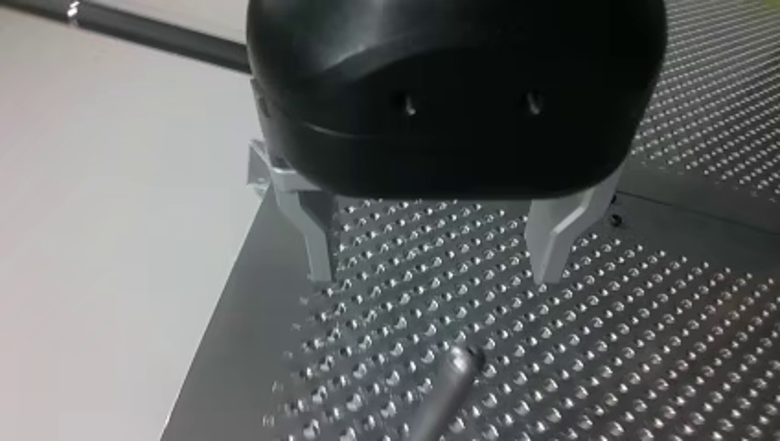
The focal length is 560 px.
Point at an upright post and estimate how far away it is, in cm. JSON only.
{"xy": [449, 381], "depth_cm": 16.9}
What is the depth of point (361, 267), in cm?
38.5
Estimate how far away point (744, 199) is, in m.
0.557
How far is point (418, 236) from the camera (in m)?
0.418
